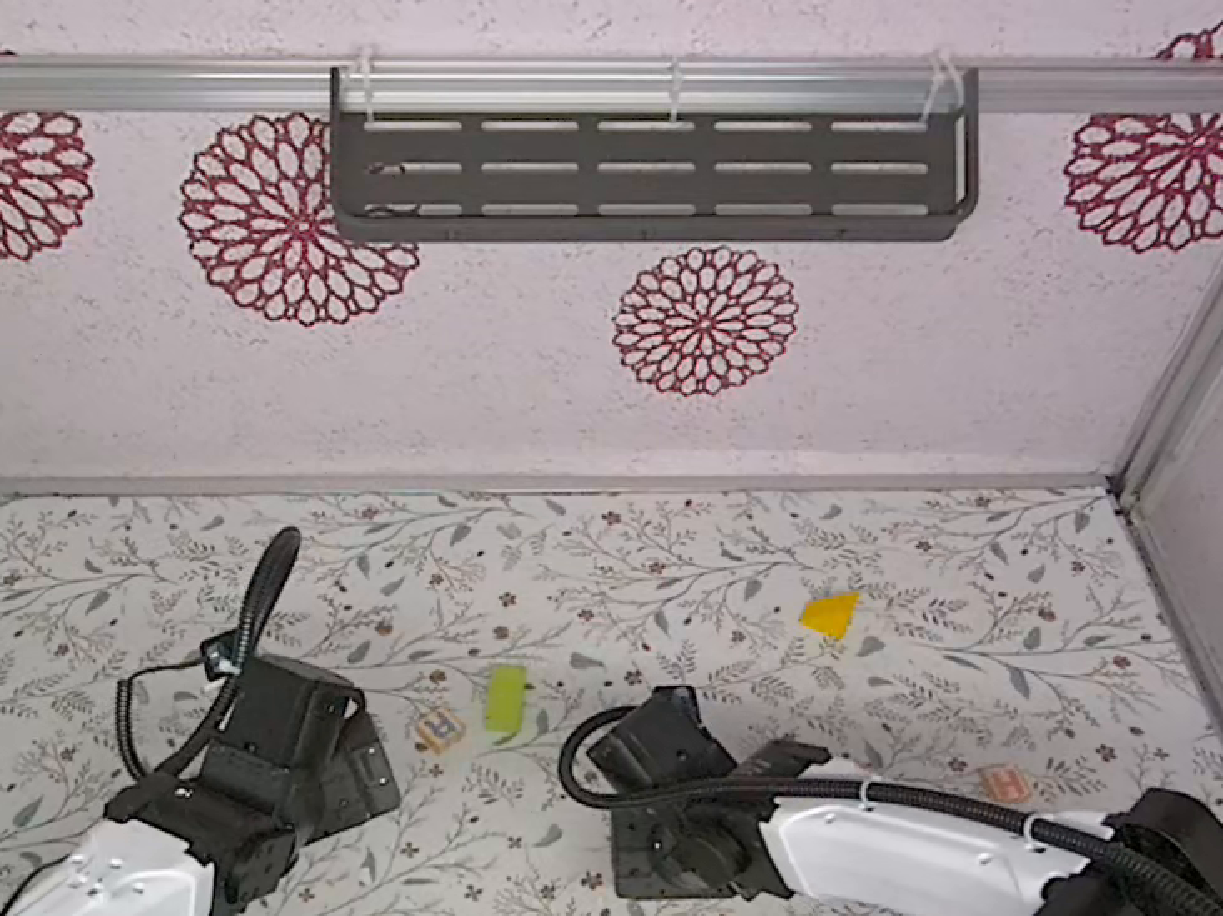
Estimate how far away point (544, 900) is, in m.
0.960
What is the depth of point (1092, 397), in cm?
120.7
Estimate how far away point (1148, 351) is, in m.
1.173
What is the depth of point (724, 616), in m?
1.139
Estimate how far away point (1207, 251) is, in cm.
109.3
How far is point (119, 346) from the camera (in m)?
1.156
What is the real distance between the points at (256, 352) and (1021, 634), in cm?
75.1
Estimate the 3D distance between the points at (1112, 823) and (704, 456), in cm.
77.9
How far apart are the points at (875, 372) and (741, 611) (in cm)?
27.2
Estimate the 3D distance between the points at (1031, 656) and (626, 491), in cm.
40.9
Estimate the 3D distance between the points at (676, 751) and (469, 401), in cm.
56.6
